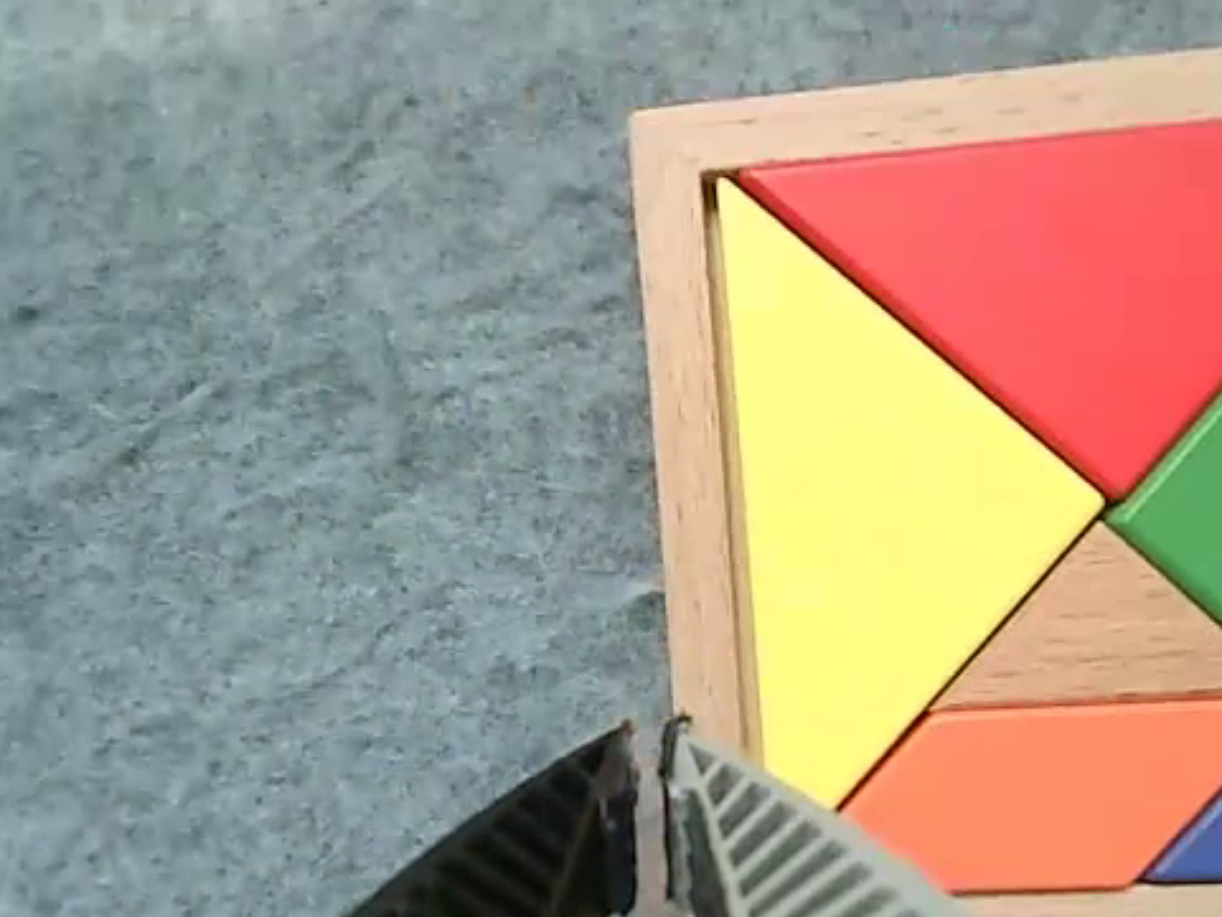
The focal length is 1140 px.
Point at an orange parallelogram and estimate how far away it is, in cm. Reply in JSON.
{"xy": [1055, 786], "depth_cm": 15.5}
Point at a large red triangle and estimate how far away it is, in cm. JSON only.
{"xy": [1108, 240], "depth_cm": 15.2}
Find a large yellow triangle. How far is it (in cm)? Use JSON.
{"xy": [865, 534], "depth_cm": 15.6}
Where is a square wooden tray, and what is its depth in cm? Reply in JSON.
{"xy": [682, 367], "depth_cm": 16.0}
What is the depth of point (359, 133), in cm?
16.9
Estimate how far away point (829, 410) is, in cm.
15.7
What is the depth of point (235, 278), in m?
0.172
